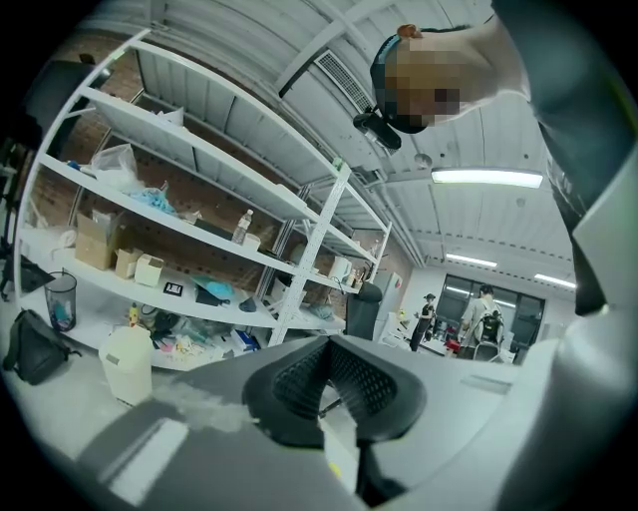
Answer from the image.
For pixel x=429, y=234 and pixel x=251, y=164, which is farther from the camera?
pixel x=429, y=234
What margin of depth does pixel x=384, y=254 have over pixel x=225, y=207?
approx. 180.4 centimeters
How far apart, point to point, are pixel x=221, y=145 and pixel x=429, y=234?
approx. 373.7 centimeters
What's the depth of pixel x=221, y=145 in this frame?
approx. 97.6 centimeters
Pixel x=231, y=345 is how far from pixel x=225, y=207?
approx. 116.5 centimeters
